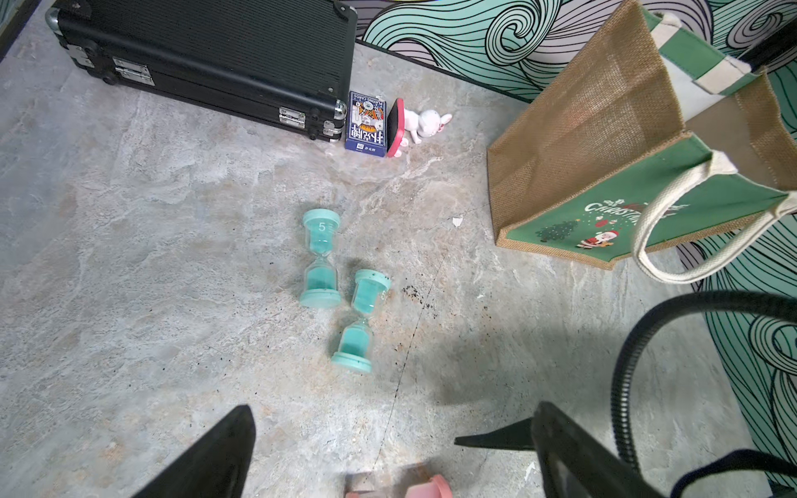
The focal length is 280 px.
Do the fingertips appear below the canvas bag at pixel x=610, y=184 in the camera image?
Yes
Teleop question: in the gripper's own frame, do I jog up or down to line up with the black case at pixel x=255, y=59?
Up
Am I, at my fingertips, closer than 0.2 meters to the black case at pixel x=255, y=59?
No
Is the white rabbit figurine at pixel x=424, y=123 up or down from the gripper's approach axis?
Up
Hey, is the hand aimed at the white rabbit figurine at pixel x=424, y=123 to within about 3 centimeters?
No
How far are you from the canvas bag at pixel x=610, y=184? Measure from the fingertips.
34.6 centimeters
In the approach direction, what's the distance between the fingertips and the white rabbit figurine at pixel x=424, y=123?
41.0 centimeters
